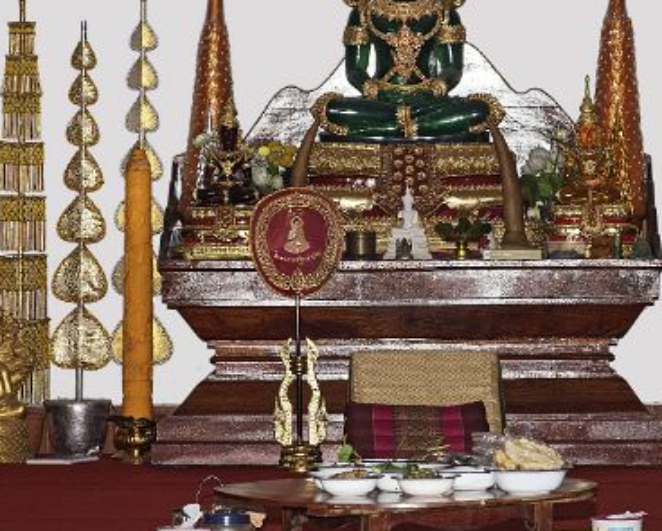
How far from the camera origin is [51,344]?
12.3 meters

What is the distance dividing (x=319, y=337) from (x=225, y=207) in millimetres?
536

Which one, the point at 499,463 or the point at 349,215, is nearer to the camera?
the point at 499,463

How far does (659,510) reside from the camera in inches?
370

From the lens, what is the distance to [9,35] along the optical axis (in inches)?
488

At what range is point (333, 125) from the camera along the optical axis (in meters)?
12.3

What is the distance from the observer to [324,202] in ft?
35.8

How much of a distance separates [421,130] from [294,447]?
2.45 m

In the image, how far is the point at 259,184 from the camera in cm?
1165

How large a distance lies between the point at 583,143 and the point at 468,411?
120 inches

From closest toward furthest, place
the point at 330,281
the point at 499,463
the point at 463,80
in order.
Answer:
the point at 499,463
the point at 330,281
the point at 463,80

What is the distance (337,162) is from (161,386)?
3.76 ft

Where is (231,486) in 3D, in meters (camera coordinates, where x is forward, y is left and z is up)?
(7.43, 0.21, -0.48)

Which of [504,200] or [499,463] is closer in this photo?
[499,463]

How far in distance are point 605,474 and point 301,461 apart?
0.89 meters

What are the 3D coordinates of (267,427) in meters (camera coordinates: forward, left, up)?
(10.77, 0.20, -0.50)

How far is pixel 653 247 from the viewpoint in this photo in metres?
11.4

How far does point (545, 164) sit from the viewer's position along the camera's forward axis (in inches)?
469

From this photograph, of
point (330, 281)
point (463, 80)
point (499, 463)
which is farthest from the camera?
point (463, 80)

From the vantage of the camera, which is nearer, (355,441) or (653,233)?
(355,441)

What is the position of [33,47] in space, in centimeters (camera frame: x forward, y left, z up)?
(1239, 107, 78)

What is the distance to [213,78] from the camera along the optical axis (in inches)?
487

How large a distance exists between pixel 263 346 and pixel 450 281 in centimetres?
67
